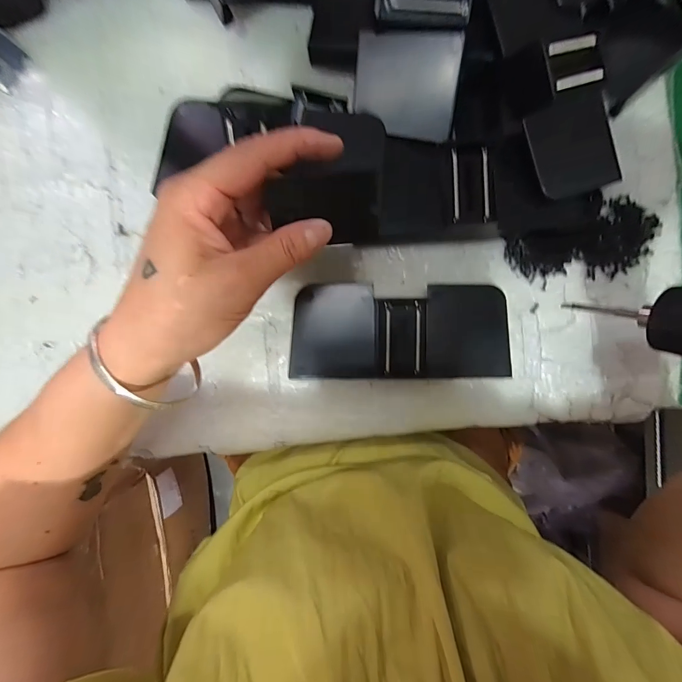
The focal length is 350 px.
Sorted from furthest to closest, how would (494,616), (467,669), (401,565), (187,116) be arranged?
(187,116)
(401,565)
(494,616)
(467,669)

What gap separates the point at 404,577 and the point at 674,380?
280 millimetres

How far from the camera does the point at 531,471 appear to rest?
0.780 metres

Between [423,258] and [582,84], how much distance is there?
14.9 cm

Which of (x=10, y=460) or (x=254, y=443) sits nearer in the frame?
(x=10, y=460)

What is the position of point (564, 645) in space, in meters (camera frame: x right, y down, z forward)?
(0.094, 0.128, 0.148)

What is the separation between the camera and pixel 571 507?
33.89 inches

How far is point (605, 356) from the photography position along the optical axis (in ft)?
0.927

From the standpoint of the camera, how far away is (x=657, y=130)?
276mm

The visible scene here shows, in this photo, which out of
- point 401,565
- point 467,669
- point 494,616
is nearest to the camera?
point 467,669

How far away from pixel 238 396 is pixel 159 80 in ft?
0.836

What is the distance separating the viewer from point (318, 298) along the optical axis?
10.42 inches

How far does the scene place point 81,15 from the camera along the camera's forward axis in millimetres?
270

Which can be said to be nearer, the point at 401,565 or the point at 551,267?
the point at 401,565

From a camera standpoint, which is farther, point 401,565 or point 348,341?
point 348,341

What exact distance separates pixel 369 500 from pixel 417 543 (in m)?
0.057

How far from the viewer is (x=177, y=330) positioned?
154 mm

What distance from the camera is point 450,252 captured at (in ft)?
0.925

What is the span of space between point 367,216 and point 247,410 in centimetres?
18.1

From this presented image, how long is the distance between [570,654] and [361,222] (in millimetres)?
267

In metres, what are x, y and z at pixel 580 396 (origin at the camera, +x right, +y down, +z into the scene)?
(0.194, 0.045, 0.285)

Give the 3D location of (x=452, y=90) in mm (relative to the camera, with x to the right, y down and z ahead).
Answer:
(77, -171, 241)

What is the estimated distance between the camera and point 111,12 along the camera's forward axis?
270mm
